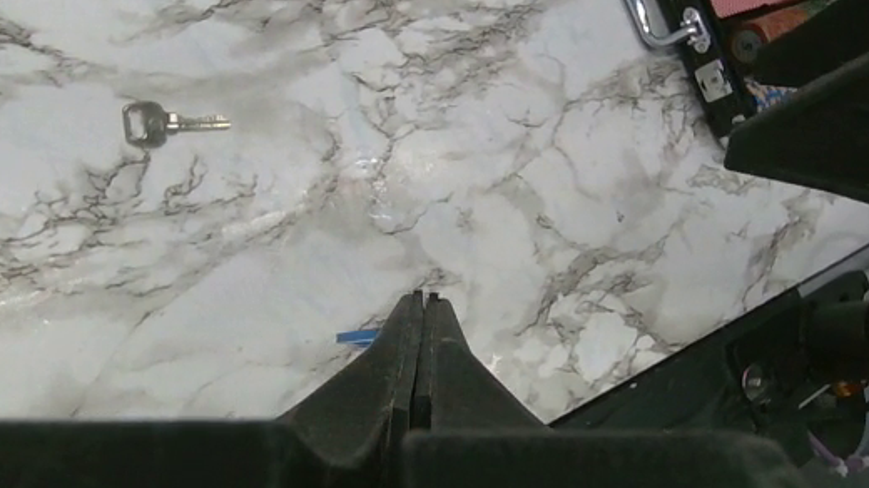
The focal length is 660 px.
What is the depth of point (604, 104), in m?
0.495
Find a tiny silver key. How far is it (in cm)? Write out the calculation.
Location: (146, 122)
Endpoints: (124, 125), (229, 125)
Size in pixels = 229 - 124 = 105 px
Real size ~ 5.2 cm
Distance from the camera = focal length * real size / size in pixels = 660 * 5.2 / 105 = 32.7 cm
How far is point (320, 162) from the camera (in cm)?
38.1
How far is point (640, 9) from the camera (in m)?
0.520
